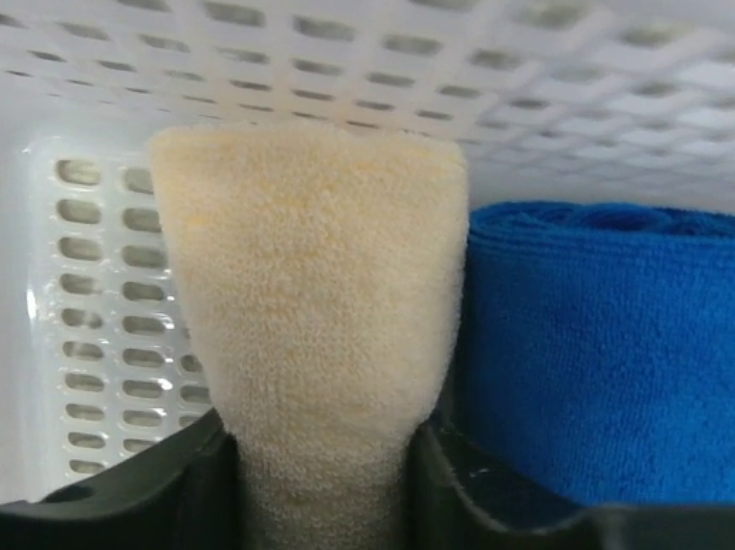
Query: camera to the yellow terry towel at pixel x=317, y=237 distance pls
(A) 4.2 centimetres
(B) 9.0 centimetres
Result: B
Query: is the solid royal blue towel at pixel x=632, y=367 on the gripper's right side
(A) Yes
(B) No
Result: A
